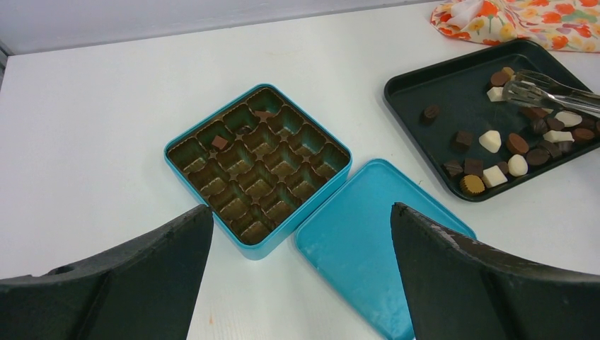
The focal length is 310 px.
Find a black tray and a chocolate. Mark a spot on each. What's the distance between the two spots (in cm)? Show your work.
Black tray: pixel (448, 84), depth ≈ 54.1 cm
Chocolate: pixel (517, 146), depth ≈ 46.4 cm
Offset in the image plane ≈ 13.6 cm
Depth offset = 54.1 − 46.4 = 7.7 cm
Straight-line distance = √(offset in the image plane² + depth offset²) = √(13.6² + 7.7²) = 15.6 cm
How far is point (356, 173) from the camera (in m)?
0.440
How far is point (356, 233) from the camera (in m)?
0.403
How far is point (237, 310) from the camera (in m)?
0.355
